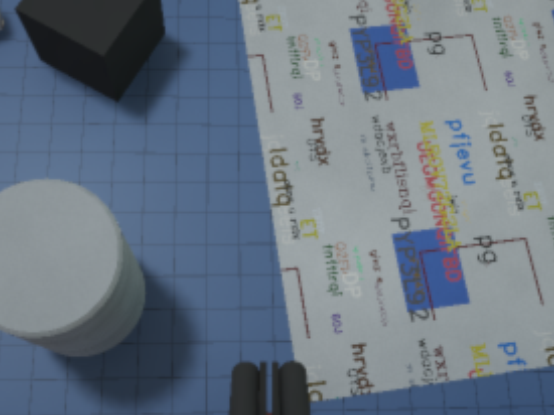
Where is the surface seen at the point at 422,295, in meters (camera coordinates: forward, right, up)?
(0.208, 0.044, -0.027)

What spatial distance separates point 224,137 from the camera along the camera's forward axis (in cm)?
21.8

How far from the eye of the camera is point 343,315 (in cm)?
20.4

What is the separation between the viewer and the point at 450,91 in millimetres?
230

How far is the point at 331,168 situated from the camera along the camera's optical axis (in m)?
0.218

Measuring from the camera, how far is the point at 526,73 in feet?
0.769

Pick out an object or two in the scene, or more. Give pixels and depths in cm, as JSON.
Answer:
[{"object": "cube", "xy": [93, 17], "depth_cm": 19.4}, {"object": "cylinder", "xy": [51, 268], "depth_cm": 14.9}]

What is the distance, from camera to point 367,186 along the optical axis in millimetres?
217

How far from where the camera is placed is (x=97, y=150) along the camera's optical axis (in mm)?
213

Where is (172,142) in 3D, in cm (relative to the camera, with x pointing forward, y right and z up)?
(21.6, -3.4, 2.1)

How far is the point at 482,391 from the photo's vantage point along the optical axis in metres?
0.202
